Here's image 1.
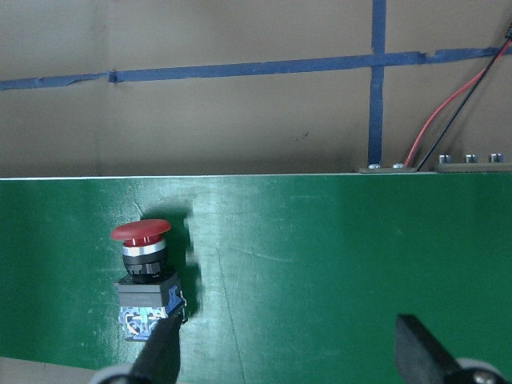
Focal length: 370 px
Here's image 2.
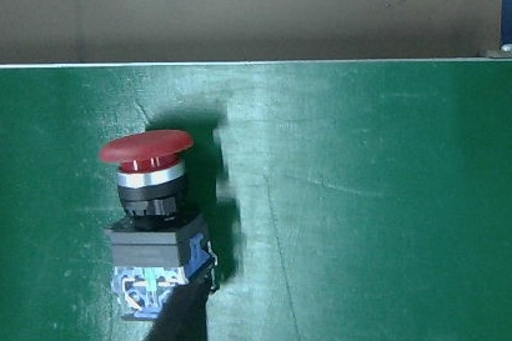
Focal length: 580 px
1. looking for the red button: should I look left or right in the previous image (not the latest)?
left
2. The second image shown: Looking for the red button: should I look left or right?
left
